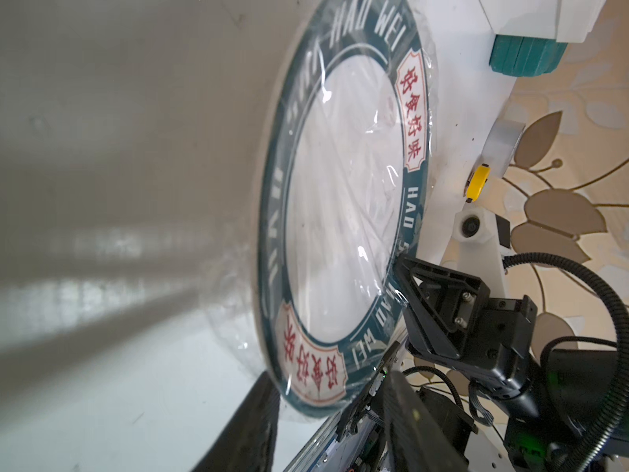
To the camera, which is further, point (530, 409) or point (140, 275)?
point (530, 409)

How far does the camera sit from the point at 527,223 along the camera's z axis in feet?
1.737

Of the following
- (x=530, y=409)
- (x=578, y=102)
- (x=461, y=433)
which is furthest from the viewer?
(x=578, y=102)

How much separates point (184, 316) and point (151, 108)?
2.61 inches

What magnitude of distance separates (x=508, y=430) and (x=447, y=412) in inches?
6.65

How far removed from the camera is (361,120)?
126mm

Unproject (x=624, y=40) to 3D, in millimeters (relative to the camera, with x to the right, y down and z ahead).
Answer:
(533, -315, 412)

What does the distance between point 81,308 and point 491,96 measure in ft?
1.537

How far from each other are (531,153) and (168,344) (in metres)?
0.677

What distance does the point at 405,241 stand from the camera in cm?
22.4

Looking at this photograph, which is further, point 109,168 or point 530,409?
point 530,409

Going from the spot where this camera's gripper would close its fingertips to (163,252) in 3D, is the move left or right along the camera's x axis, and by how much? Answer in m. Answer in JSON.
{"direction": "left", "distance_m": 0.053}

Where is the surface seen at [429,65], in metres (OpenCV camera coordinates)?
(0.075, -0.105, 0.167)

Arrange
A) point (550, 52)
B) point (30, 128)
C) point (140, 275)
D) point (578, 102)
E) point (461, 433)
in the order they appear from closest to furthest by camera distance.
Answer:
point (30, 128) → point (140, 275) → point (550, 52) → point (461, 433) → point (578, 102)

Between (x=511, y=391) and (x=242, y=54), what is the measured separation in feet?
0.915

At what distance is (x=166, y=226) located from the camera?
8.2 centimetres

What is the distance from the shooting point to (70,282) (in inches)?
2.75

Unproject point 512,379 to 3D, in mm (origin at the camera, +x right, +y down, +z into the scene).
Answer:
(146, 99, 184)

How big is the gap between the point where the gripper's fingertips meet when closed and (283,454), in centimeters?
20.7

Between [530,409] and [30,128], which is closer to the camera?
[30,128]

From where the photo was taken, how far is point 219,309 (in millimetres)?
113

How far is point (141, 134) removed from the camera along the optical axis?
6.7cm

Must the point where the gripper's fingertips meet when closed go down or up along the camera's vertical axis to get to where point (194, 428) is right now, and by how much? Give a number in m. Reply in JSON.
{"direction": "down", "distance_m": 0.037}

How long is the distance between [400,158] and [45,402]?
0.191m

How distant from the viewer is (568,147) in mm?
474

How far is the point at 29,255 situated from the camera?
62 millimetres

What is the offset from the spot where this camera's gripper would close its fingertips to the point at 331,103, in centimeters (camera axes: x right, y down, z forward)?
(0.0, -9.9, 0.8)
